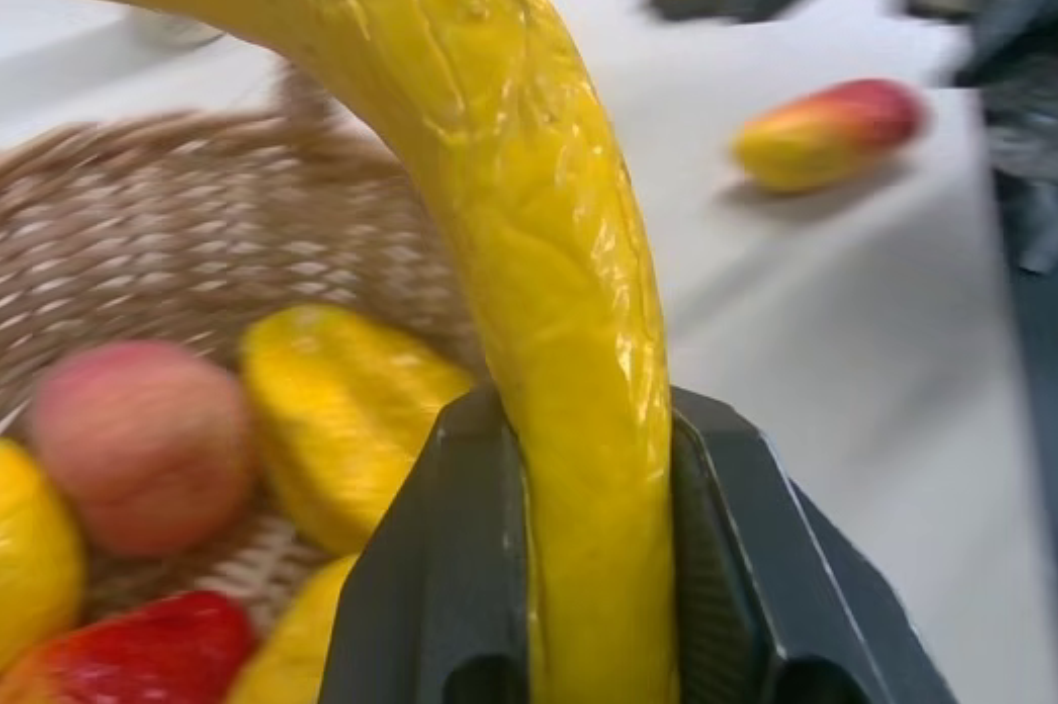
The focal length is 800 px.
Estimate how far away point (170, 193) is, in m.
0.245
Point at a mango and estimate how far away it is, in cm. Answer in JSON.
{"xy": [136, 423], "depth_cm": 21.5}
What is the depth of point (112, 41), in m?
0.490
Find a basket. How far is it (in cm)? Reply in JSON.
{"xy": [177, 227], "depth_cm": 25.1}
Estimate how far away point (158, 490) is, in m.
0.220
